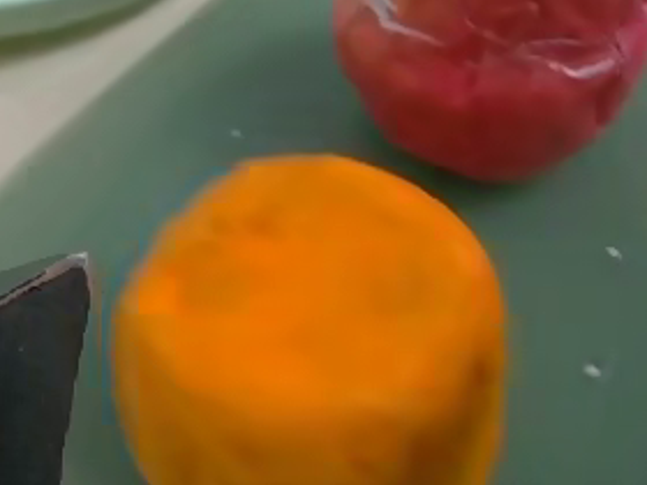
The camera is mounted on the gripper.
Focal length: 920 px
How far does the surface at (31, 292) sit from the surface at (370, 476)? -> approx 6.1 centimetres
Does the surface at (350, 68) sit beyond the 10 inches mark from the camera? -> no
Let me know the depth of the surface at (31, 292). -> Somewhere near 8.5 centimetres.
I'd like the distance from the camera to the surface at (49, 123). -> Somewhere near 23.4 centimetres.
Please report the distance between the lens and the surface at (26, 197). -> 21.5 centimetres.
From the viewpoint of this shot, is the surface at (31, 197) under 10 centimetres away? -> no
